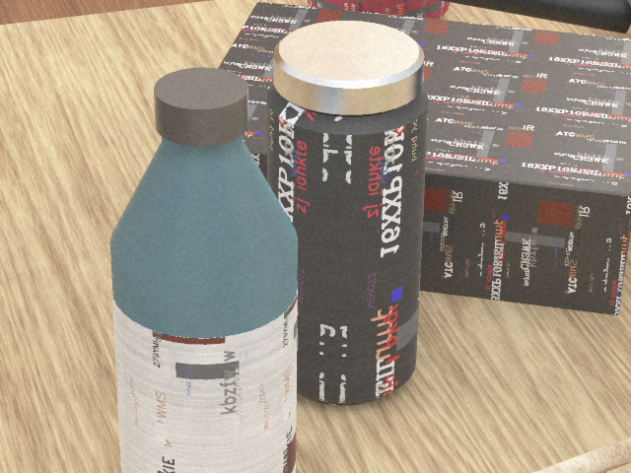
Question: What's the distance from my viewpoint to the bottle at pixel (205, 295)? Tell me briefly.
Answer: Depth: 60.7 cm.

Question: What is the Euclidean distance between the bottle at pixel (205, 295) and the jar at pixel (351, 201)? Tell me briefly.
Answer: About 12.4 cm.

Question: point (499, 51) vs the jar at pixel (351, 201), which is further away
Tell me briefly.
Answer: Point (499, 51) is further away.

Question: Work out how far point (221, 184) is from the camera's viewpoint. Tell me briefly.
Answer: Looks like 60.4 cm.

Question: Now determine: point (251, 133) or point (234, 80), which is farther from the camera? Tell me briefly.
Answer: Point (251, 133) is the farther one.

Question: In this picture, how far from the camera is point (525, 310)? Tell me briefly.
Answer: That's 83.4 cm.

Question: Depth of point (209, 318) from the viewer? Tell me briefly.
Answer: It's about 61.2 cm away.

